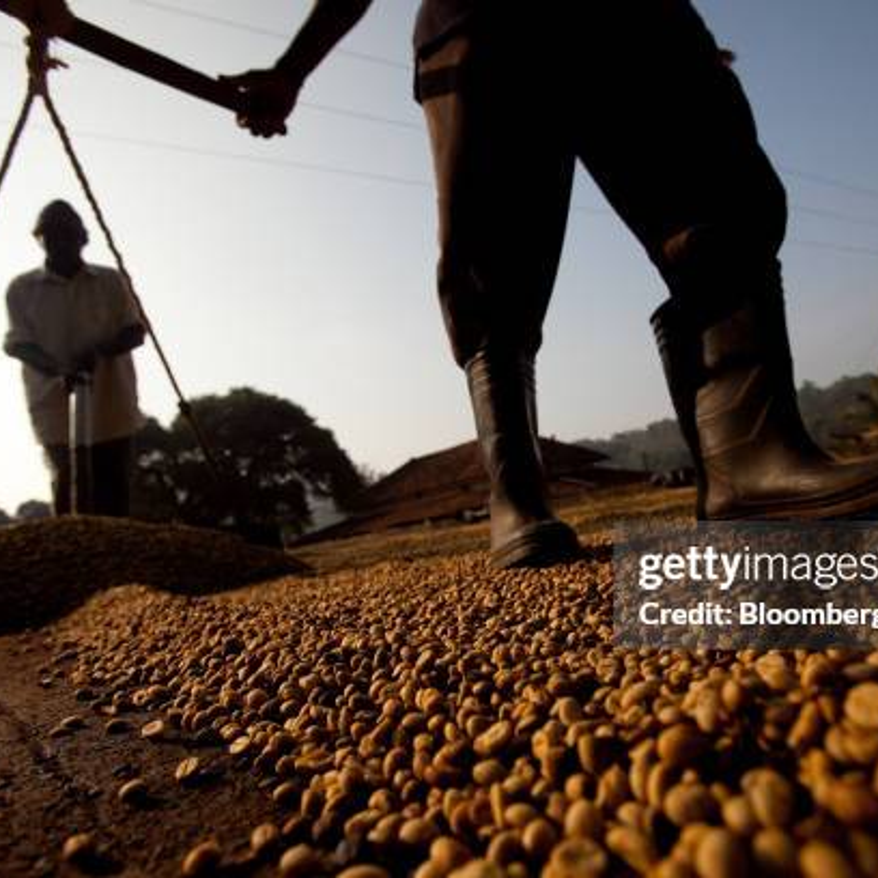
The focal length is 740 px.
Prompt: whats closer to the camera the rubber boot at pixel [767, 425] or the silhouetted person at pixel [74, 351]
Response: The rubber boot.

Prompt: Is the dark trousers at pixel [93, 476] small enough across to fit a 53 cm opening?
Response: Yes.

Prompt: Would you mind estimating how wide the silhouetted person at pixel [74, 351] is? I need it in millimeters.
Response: Around 427 mm.

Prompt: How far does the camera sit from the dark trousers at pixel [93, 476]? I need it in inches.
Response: Around 106 in.

